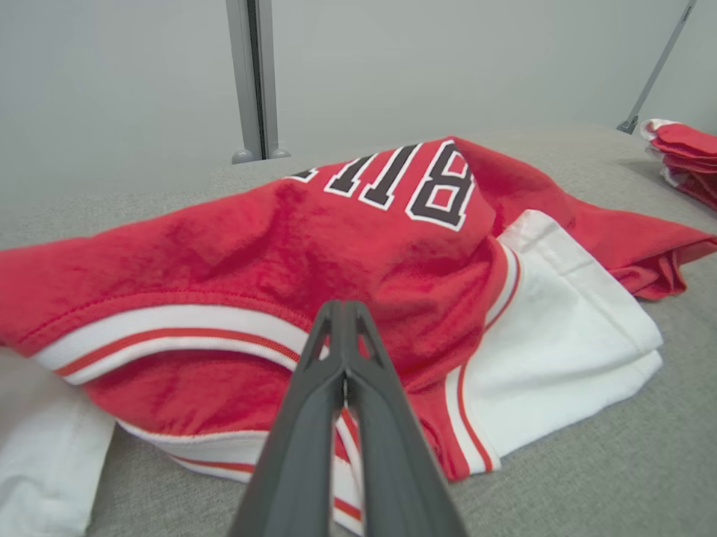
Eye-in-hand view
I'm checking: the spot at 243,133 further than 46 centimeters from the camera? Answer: Yes.
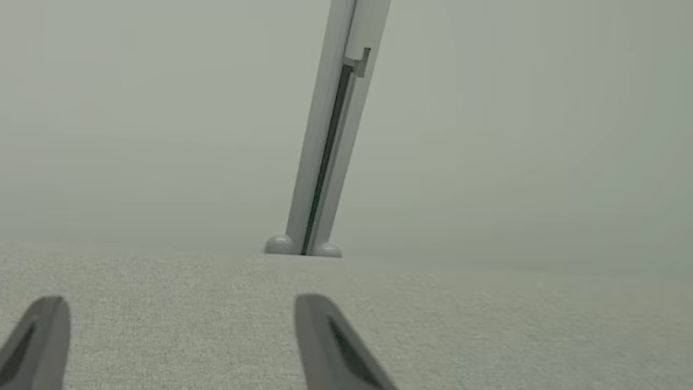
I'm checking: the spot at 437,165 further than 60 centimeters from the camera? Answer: Yes.
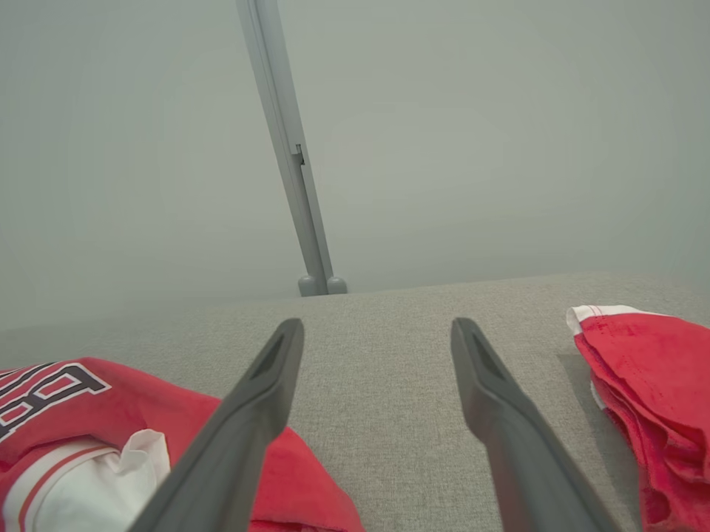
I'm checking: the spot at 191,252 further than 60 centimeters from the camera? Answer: Yes.
